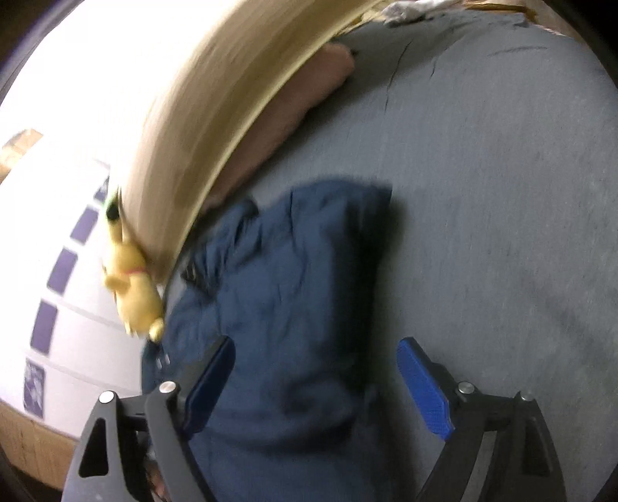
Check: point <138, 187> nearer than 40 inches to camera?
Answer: yes
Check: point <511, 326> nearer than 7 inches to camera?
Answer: yes
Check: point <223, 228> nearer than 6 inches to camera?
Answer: no
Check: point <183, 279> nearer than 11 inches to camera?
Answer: no
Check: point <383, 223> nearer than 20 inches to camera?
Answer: yes
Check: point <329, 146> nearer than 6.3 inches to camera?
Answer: no
